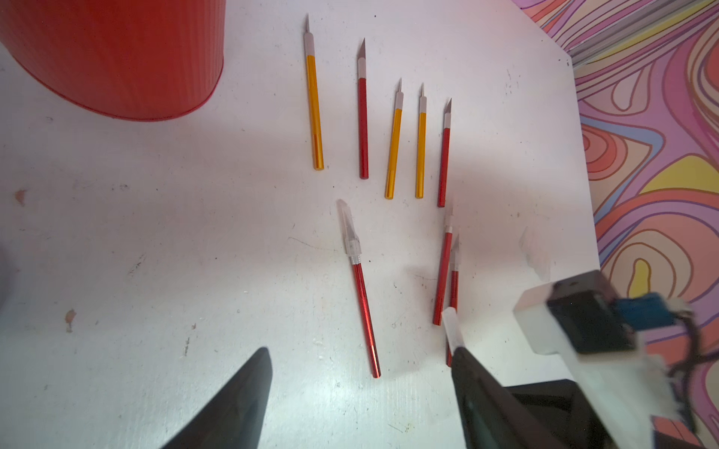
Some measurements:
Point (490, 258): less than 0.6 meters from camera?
yes
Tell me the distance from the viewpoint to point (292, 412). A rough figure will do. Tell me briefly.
Looks like 0.18 meters.
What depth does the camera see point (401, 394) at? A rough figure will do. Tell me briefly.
Roughly 0.23 meters.
